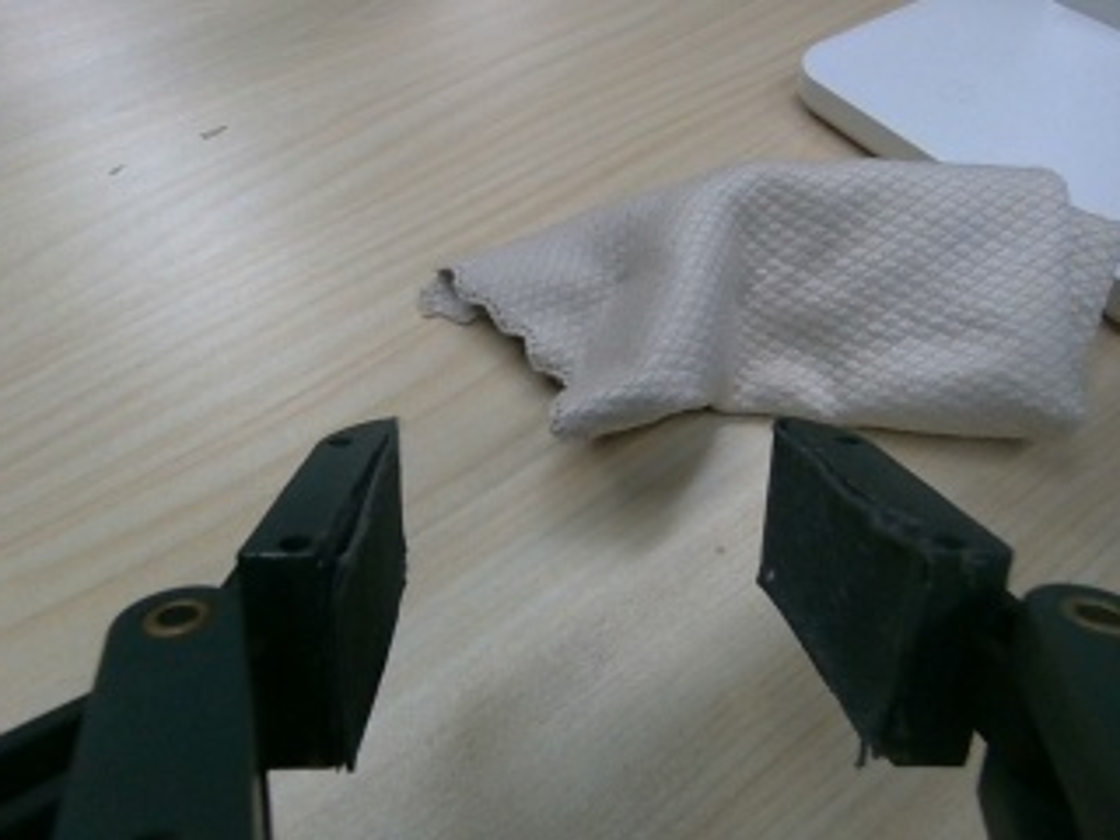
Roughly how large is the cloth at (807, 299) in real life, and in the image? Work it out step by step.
Physical size ≈ 15.5 cm
Endpoints: (421, 299), (1104, 299)
Size in pixels = 1104 − 421 = 683 px
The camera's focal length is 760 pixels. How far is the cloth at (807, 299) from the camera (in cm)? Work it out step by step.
Distance = focal length × physical size / size in pixels = 760 × 15.5 / 683 = 17.2 cm
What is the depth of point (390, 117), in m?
0.249
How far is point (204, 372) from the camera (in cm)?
18.6
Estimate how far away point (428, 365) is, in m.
0.183
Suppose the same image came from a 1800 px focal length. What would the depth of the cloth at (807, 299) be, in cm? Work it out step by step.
Distance = focal length × physical size / size in pixels = 1800 × 15.5 / 683 = 40.8 cm
